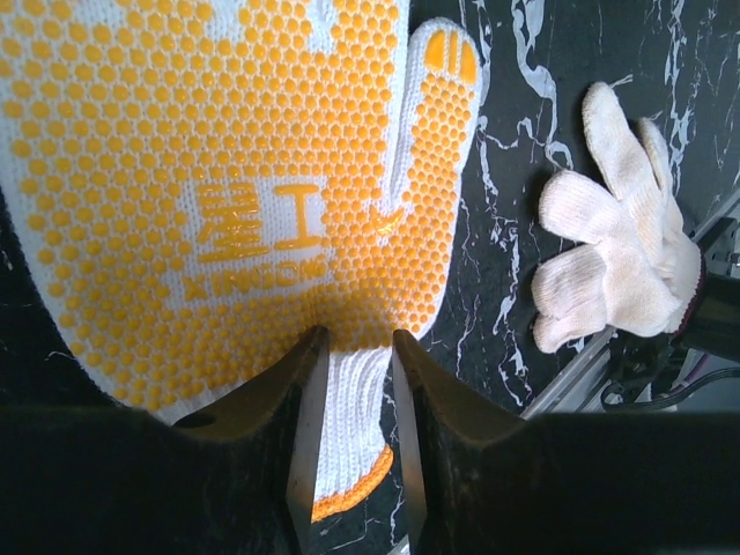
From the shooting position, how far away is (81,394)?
0.392 ft

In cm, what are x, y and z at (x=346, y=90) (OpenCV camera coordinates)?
(-0.4, -5.4, 12.8)

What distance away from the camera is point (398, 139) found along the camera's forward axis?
143mm

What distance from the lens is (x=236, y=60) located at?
109 mm

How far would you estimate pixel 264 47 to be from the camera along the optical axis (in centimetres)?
11.1

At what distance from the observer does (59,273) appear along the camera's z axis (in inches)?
3.82

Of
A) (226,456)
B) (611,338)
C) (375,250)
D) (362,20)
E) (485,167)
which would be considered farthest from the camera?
(611,338)

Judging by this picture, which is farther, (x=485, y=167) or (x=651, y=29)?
(x=651, y=29)

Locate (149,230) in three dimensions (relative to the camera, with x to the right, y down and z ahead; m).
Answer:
(-0.049, -0.012, 0.105)

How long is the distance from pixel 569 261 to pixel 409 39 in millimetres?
156

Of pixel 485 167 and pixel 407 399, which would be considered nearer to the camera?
pixel 407 399

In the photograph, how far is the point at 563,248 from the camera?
248mm

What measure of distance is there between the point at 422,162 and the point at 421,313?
51mm

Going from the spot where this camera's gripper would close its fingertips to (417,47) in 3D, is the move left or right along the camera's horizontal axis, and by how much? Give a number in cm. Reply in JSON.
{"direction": "right", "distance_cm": 1.8}

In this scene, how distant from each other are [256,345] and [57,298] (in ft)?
0.162

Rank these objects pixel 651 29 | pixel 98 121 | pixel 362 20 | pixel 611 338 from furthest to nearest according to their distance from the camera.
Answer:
pixel 611 338, pixel 651 29, pixel 362 20, pixel 98 121

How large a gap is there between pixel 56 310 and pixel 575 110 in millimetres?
231

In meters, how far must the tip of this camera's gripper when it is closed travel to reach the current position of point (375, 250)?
0.029

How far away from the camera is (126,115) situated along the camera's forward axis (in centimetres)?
9.8

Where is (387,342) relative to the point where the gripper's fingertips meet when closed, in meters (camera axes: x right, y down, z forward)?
(0.010, 0.002, 0.003)

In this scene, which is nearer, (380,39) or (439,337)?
(380,39)

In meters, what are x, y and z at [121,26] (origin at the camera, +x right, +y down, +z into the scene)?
(-0.049, -0.052, 0.092)

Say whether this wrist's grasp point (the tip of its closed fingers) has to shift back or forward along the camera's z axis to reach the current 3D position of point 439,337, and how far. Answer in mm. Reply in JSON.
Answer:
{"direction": "forward", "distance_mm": 53}

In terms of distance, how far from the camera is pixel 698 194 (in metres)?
0.349

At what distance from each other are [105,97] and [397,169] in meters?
0.083

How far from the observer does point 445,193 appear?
0.157 metres
